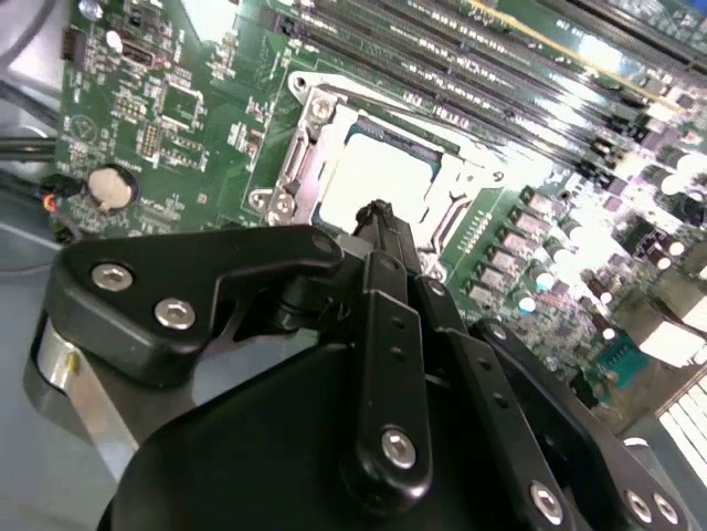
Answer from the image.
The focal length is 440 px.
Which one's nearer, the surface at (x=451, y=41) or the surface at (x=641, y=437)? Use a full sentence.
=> The nearer to the camera, of the surface at (x=451, y=41) and the surface at (x=641, y=437), is the surface at (x=451, y=41).
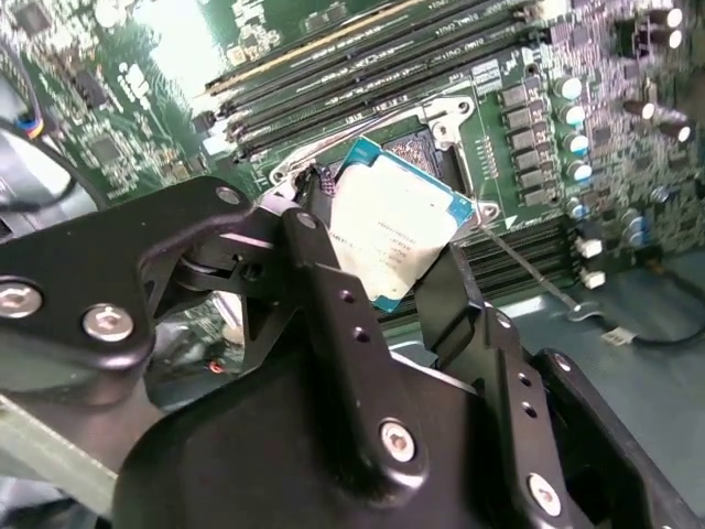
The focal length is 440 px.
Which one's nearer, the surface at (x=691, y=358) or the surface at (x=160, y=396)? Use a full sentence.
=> The nearer to the camera, of the surface at (x=691, y=358) and the surface at (x=160, y=396), is the surface at (x=691, y=358).
